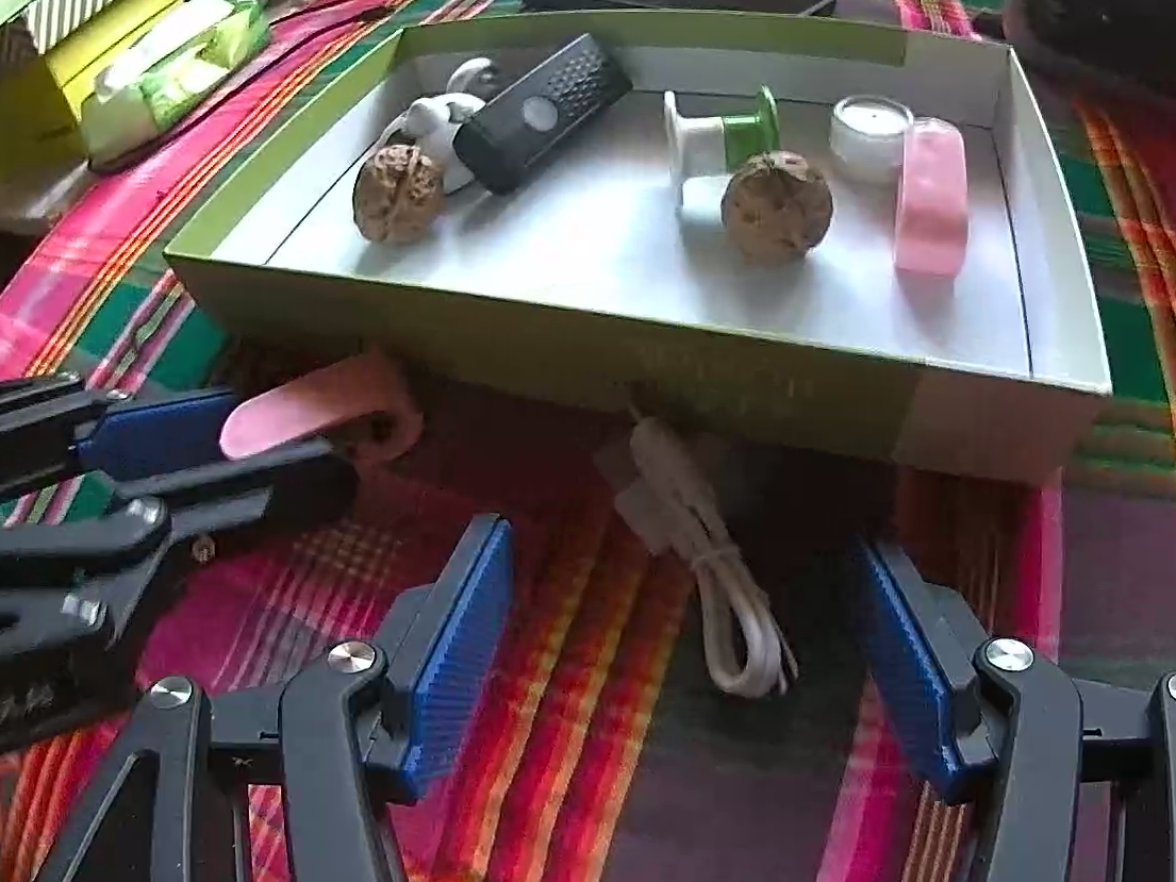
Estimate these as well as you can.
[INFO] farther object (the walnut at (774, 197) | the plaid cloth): the walnut
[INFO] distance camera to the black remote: 7.6 inches
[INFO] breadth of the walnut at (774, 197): 1.1 inches
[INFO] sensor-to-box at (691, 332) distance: 4.5 inches
